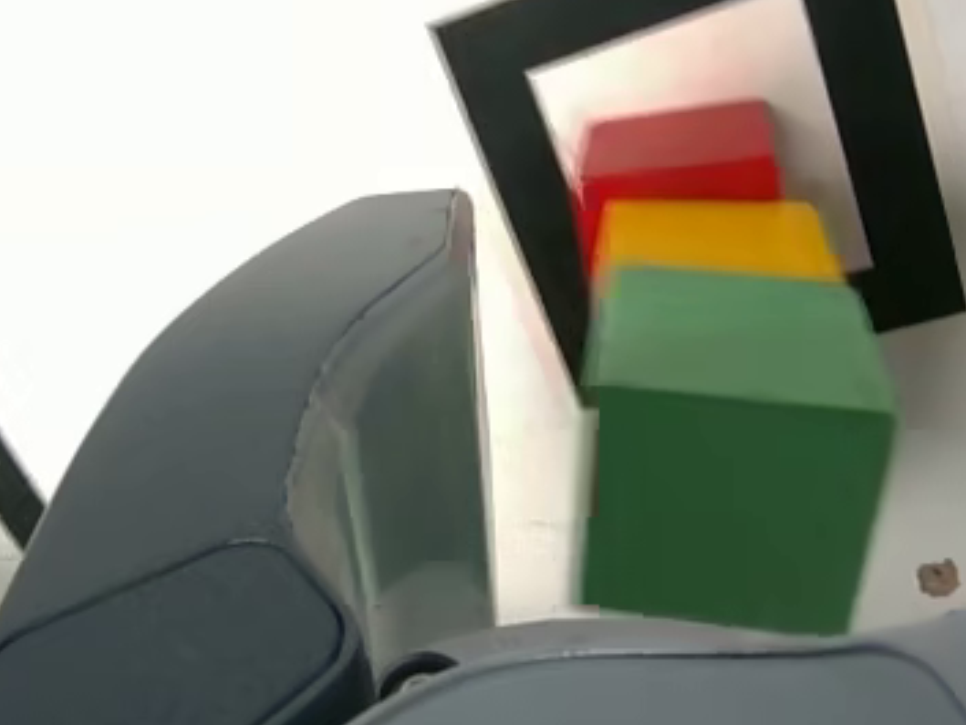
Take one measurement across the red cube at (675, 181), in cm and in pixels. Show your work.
Physical size ≈ 3.9 cm
Endpoints: (578, 198), (775, 165)
Size in pixels = sqrt((775 - 578)^2 + (198 - 165)^2) = 200 px
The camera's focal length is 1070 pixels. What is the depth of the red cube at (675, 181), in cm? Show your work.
Distance = focal length * physical size / size in pixels = 1070 * 3.9 / 200 = 20.9 cm
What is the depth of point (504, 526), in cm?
30.1
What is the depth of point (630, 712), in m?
0.058
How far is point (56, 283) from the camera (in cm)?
29.3
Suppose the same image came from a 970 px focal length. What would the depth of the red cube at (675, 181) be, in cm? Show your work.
Distance = focal length * physical size / size in pixels = 970 * 3.9 / 200 = 18.9 cm
